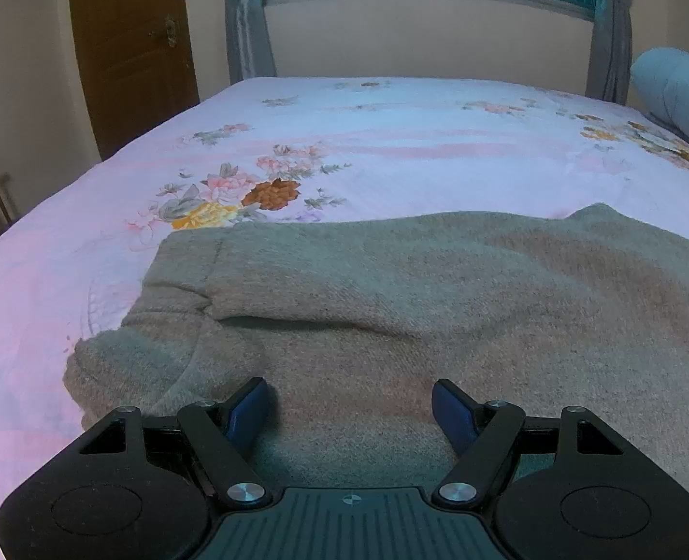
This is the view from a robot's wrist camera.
[INFO] depth order the pink flowered sheet at pixel x=400, y=127 vs the brown door at pixel x=129, y=54 - farther: The brown door
[INFO] distance camera to the surface at x=50, y=362: 6.6 inches
[INFO] depth at the surface at x=559, y=214: 10.4 inches
[INFO] 3D dist the brown door at pixel x=129, y=54 to the pink flowered sheet at pixel x=400, y=127: 71.3 inches
